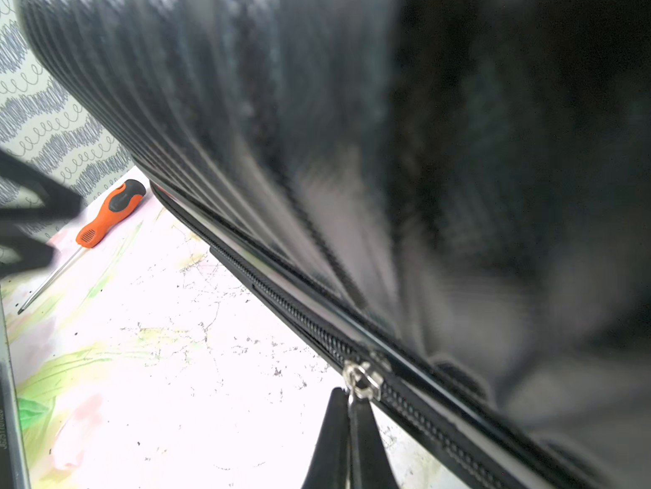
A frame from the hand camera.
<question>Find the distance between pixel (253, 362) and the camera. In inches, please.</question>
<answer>9.1</answer>
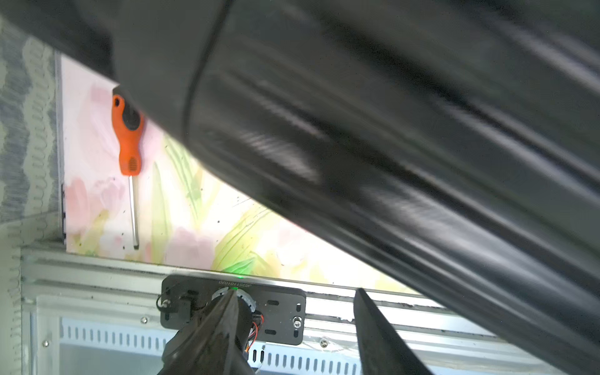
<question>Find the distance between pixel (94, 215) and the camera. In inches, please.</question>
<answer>11.4</answer>
